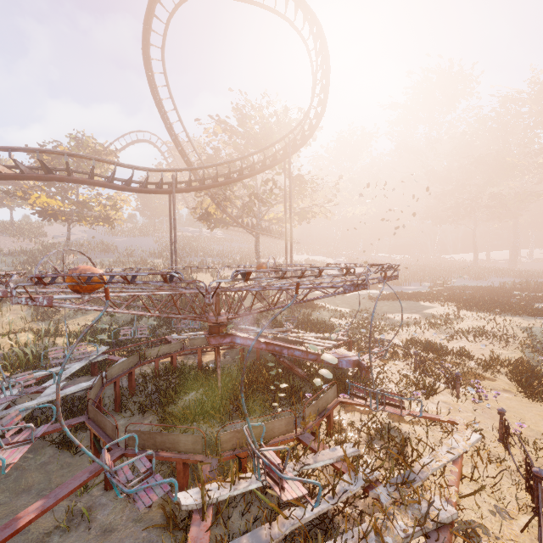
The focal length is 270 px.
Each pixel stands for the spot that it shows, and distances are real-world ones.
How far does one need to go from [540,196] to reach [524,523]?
59.2 metres

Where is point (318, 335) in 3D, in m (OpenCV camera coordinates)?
(2.13, 2.90, 12.30)

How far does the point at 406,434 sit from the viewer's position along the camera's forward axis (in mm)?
6418

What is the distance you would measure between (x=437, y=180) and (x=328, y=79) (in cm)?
4320

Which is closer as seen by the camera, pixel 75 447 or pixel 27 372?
pixel 27 372

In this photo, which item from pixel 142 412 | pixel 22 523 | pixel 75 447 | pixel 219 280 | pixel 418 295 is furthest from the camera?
pixel 418 295

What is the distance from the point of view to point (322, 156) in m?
56.4

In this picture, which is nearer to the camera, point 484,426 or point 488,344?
point 484,426

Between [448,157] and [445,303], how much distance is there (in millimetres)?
48614

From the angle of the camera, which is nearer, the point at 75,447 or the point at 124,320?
the point at 75,447

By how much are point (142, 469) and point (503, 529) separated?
17.9 feet

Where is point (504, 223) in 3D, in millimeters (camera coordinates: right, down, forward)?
(60797, -12514, 70875)

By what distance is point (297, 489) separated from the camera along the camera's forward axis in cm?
341

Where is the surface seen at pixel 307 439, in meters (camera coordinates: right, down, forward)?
(0.70, 3.28, 5.28)

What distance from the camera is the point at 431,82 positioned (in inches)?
2131

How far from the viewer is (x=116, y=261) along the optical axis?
127ft

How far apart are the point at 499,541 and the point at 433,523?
146 centimetres

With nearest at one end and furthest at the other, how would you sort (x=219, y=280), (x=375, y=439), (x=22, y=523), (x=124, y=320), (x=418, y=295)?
(x=219, y=280) → (x=22, y=523) → (x=375, y=439) → (x=124, y=320) → (x=418, y=295)

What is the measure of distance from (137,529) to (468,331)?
15282 mm

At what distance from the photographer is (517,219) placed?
178 ft

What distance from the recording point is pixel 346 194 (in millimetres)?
51188

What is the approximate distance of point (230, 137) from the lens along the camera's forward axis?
25.9 metres

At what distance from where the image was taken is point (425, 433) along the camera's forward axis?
646 cm
